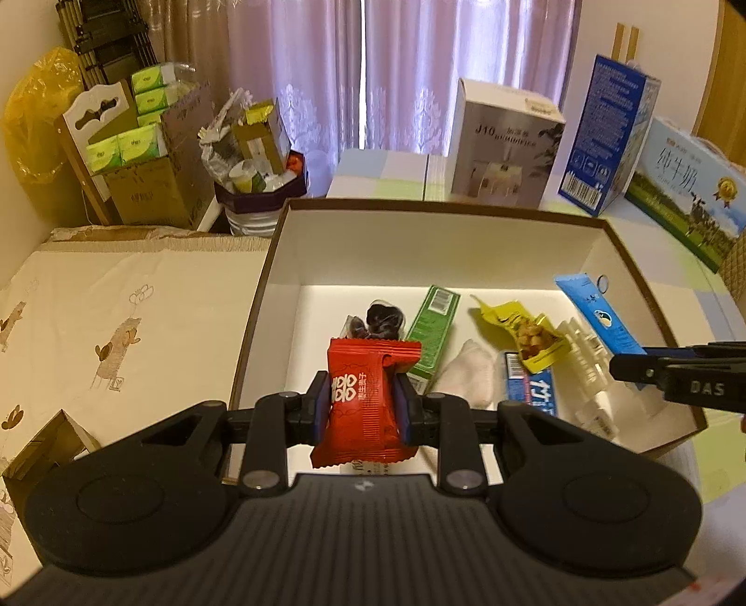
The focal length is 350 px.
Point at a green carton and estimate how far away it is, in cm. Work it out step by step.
Location: (431, 333)
Edges: (408, 332), (446, 346)
Span in pixels = sqrt((446 - 408)^2 + (346 - 332)^2) = 40 px
Real span ≈ 3.1 cm
Distance from the camera = focal length * real span / span in pixels = 350 * 3.1 / 40 = 27.1 cm
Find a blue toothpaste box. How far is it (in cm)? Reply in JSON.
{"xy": [532, 387], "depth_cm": 26.8}
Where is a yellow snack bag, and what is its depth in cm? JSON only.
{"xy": [525, 333], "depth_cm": 30.4}
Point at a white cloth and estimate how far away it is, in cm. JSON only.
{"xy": [468, 376], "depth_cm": 24.1}
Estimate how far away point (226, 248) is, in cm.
84.0
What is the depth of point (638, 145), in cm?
45.4
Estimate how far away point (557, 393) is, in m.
0.29
